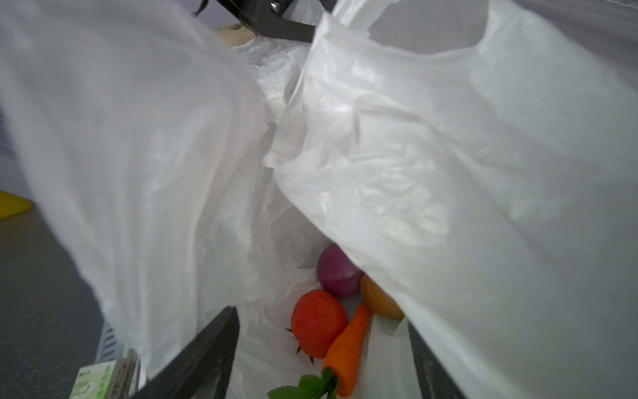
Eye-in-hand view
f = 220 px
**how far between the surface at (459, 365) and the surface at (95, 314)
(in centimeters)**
55.1 centimeters

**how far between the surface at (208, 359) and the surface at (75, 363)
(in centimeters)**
47.4 centimeters

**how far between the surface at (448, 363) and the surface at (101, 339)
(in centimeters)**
51.4 centimeters

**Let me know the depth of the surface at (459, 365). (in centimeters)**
6.3 centimeters

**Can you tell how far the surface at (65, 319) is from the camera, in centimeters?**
38.2 centimeters

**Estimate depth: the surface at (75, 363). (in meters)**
0.342 meters

